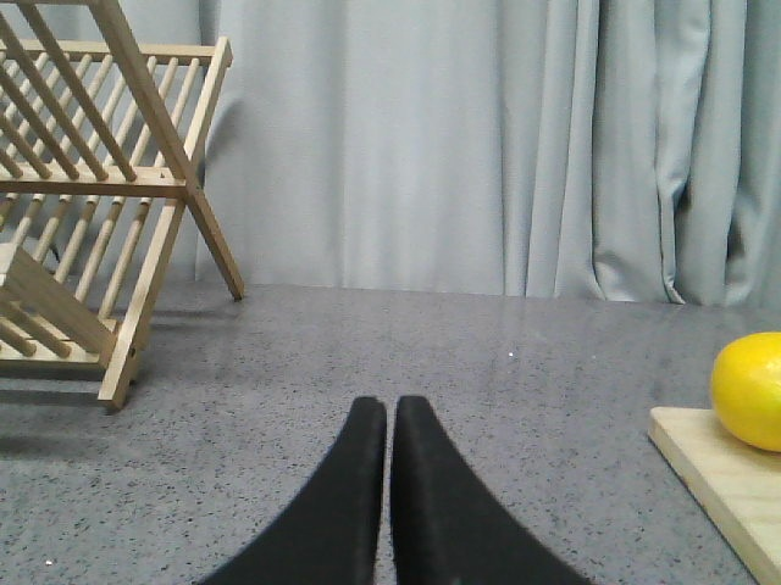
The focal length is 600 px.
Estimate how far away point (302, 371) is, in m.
0.473
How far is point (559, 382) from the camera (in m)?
0.467
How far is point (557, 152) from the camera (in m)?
0.669
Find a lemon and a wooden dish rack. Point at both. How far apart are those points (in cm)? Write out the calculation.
Lemon: at (751, 391), depth ~ 31.4 cm
Wooden dish rack: at (90, 196), depth ~ 50.5 cm
Gap in the image plane ~ 45.3 cm
Depth gap = 50.5 - 31.4 = 19.1 cm
Distance = sqrt(gap in the image plane**2 + depth gap**2) = sqrt(45.3**2 + 19.1**2) = 49.2 cm
